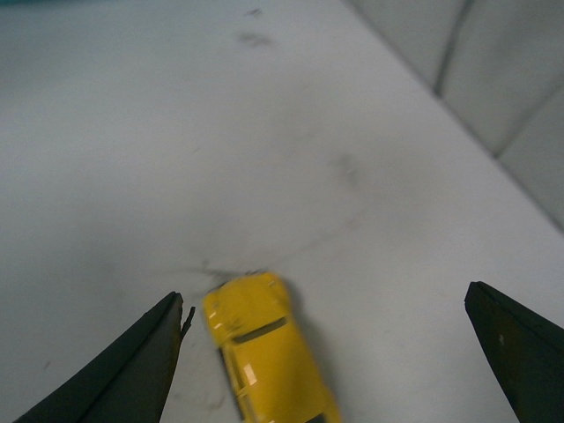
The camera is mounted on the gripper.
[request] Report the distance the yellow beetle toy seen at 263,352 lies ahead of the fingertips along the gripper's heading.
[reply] Approx. 35 mm
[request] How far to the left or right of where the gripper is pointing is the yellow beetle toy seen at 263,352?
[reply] Left: 17 mm
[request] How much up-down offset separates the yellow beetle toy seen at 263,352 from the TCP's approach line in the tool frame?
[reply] Down: 69 mm
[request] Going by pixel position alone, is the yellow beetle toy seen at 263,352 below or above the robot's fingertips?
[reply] Below
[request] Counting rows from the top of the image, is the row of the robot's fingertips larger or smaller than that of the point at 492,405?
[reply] Smaller
